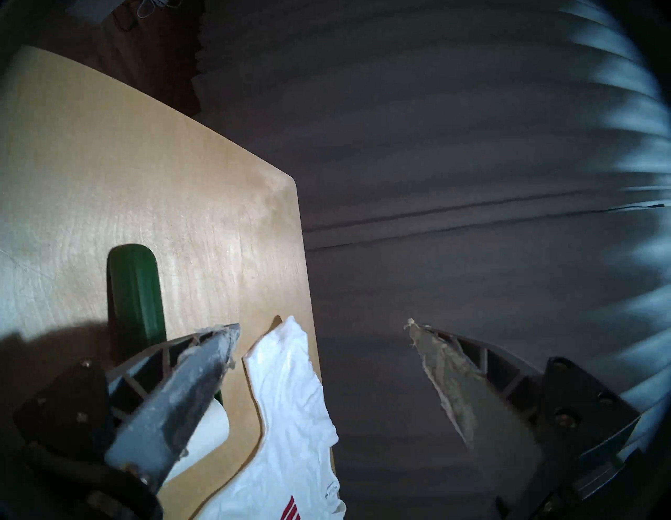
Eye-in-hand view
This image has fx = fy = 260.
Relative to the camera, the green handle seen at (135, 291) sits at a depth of 15 centimetres.
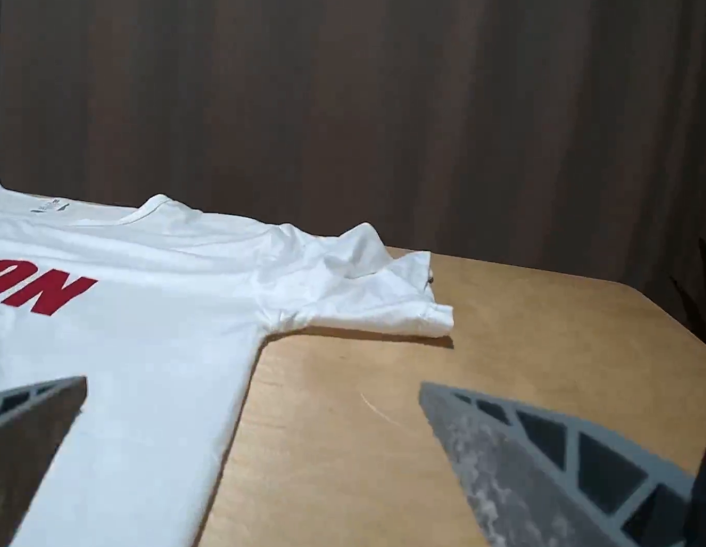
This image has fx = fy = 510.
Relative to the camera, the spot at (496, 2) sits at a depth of 94 centimetres.
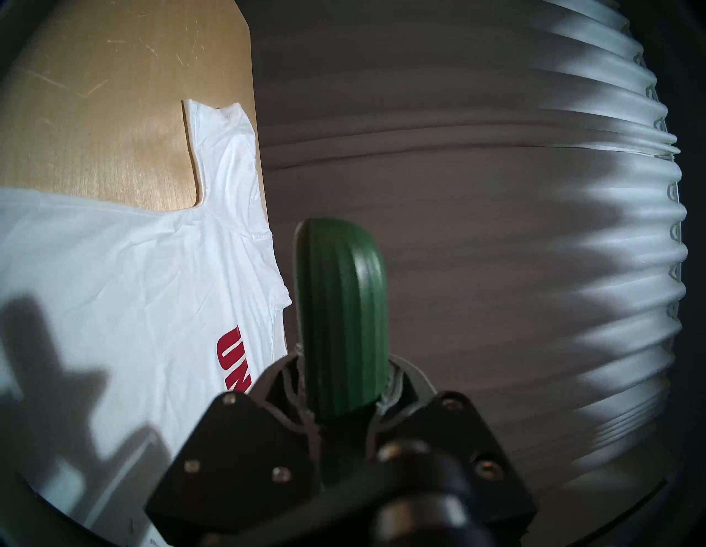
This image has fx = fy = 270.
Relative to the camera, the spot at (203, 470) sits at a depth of 5 centimetres.
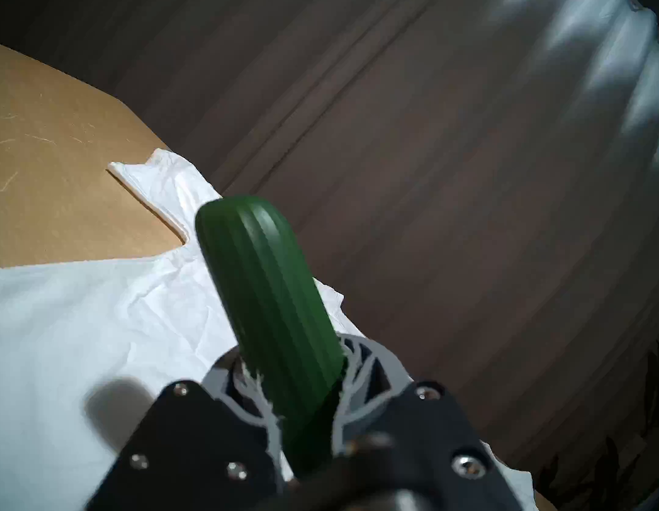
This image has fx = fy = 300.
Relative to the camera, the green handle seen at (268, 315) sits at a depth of 9 centimetres.
